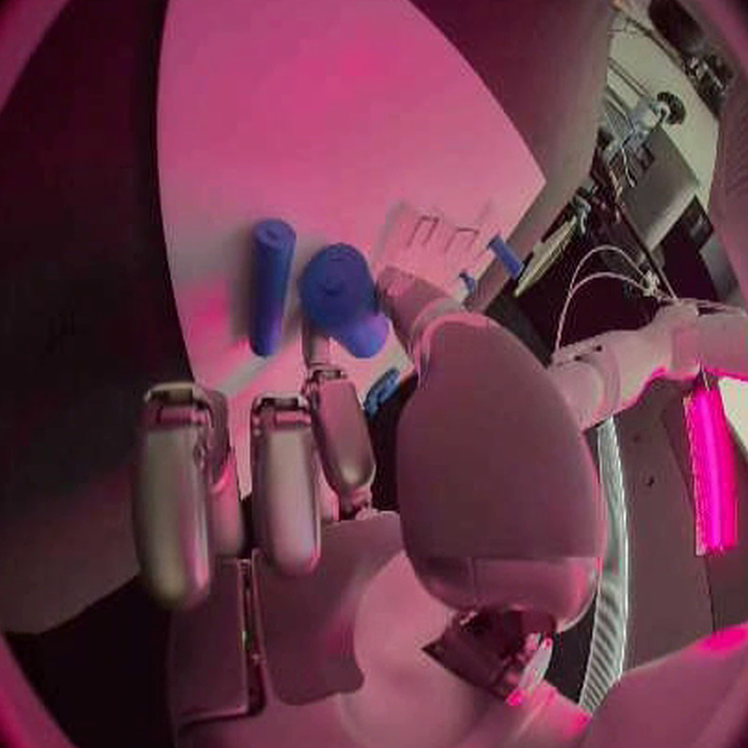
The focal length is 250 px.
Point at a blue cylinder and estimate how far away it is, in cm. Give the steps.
Location: (271, 286)
Opposite edges: (268, 356), (274, 219)
Span in the image = sqrt((274 - 268)^2 + (356 - 219)^2) = 137 px
Real span ≈ 4.9 cm
Distance from the camera = focal length * real span / span in the image = 250 * 4.9 / 137 = 8.9 cm
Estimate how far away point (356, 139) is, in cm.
7.9
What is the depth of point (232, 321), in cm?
9.9
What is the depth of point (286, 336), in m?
0.135
